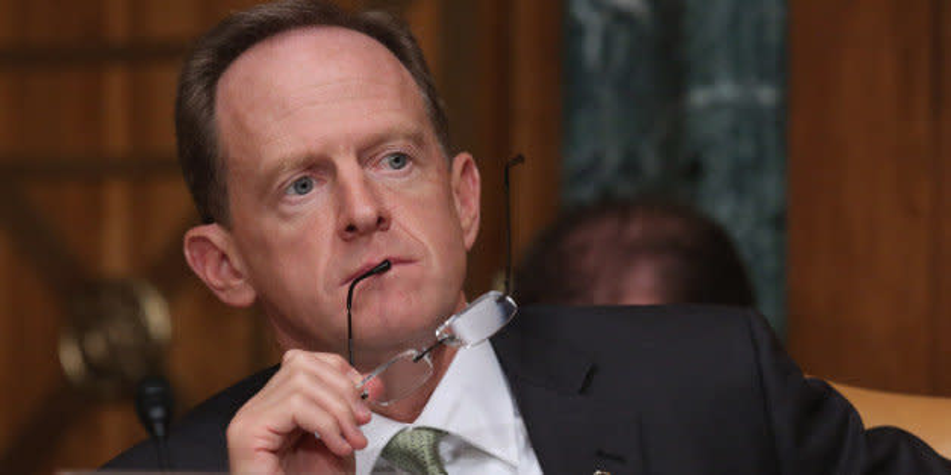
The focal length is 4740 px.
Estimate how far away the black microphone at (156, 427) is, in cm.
273.4
